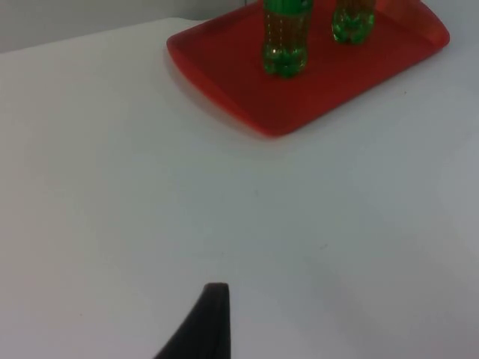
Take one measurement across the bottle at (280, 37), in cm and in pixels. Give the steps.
Actual span: about 5.4 cm
Edge pixels: (264, 37), (306, 38)
Span in pixels = sqrt((306 - 264)^2 + (38 - 37)^2) = 42 px
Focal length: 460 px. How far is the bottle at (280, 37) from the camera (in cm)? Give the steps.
Distance from the camera = focal length * actual span / span in pixels = 460 * 5.4 / 42 = 59.1 cm
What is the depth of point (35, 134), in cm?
57.0
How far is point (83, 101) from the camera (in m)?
0.61
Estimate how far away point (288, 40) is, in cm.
59.3
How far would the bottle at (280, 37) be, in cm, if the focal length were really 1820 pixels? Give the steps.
Distance from the camera = focal length * actual span / span in pixels = 1820 * 5.4 / 42 = 234.0 cm
